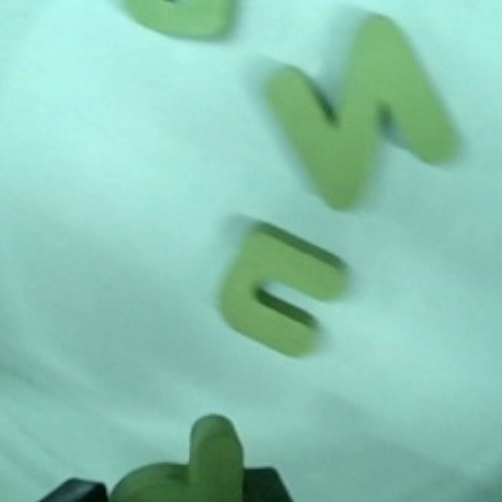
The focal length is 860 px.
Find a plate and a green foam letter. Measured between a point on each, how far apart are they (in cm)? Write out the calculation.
Plate: pixel (267, 56), depth ≈ 17.9 cm
Green foam letter: pixel (388, 89), depth ≈ 17.0 cm
Gap in the image plane ≈ 2.5 cm
Depth gap = 17.9 − 17.0 = 0.9 cm
Distance = √(gap in the image plane² + depth gap²) = √(2.5² + 0.9²) = 2.7 cm
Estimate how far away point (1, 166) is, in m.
0.194
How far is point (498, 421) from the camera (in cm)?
18.8
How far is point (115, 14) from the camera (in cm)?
18.2
